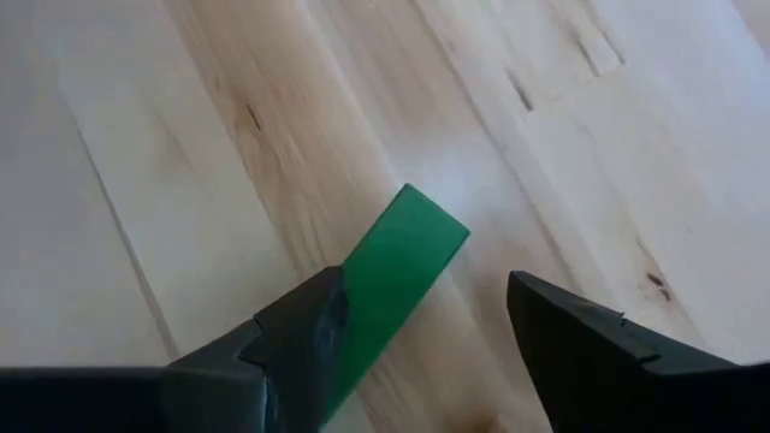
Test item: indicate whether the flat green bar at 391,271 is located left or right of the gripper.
Hmm, left.
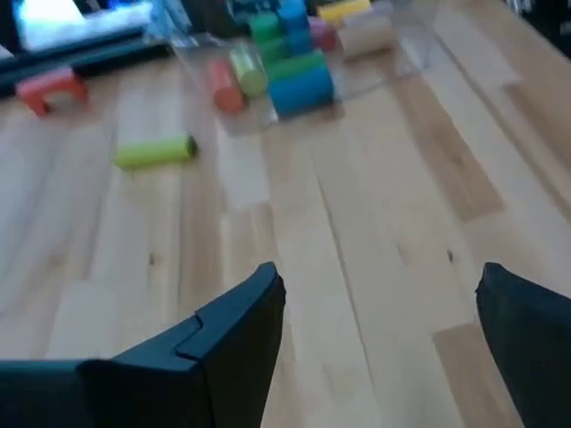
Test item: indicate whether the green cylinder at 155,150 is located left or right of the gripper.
Hmm, left.
